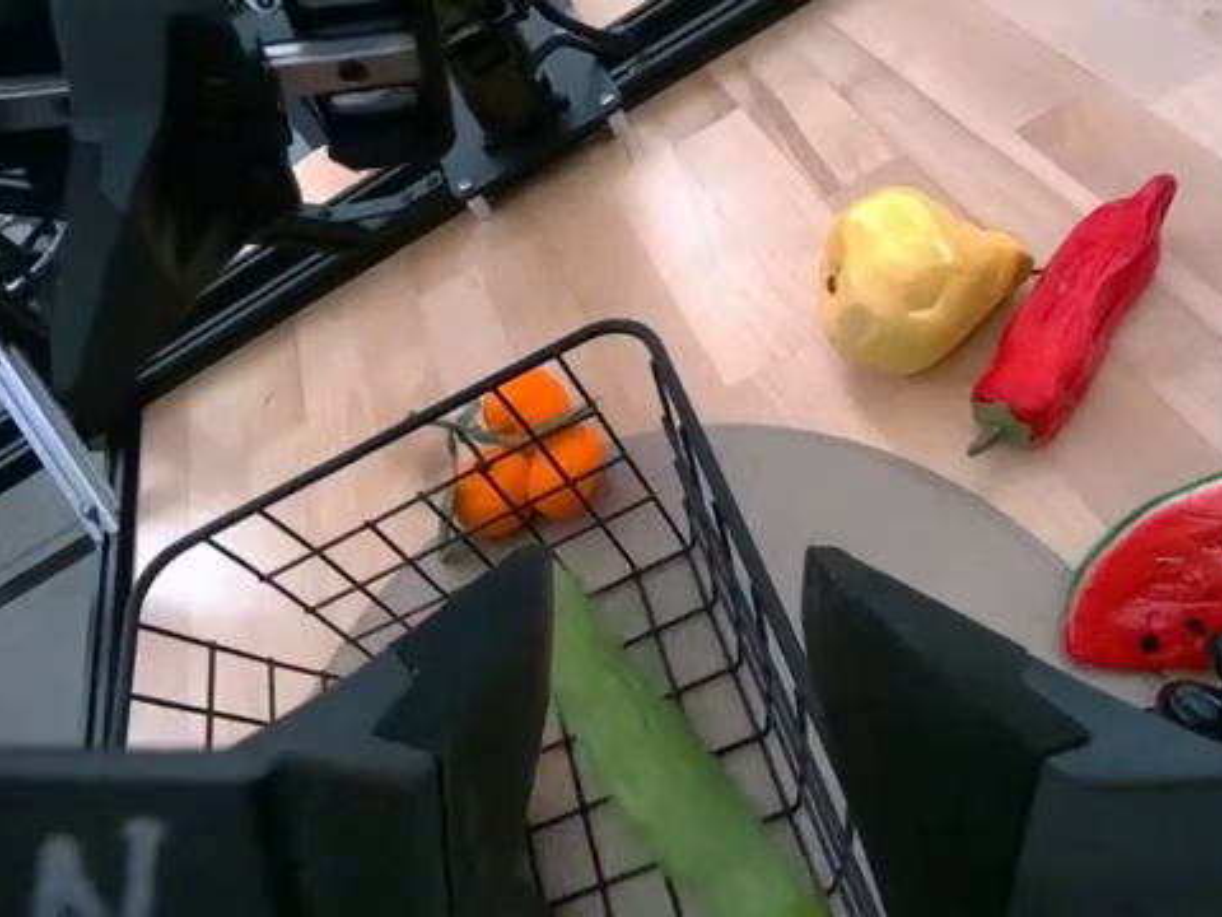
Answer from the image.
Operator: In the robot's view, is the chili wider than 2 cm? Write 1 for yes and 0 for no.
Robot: 1
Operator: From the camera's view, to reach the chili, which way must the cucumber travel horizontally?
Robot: right
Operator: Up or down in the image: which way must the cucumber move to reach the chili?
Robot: up
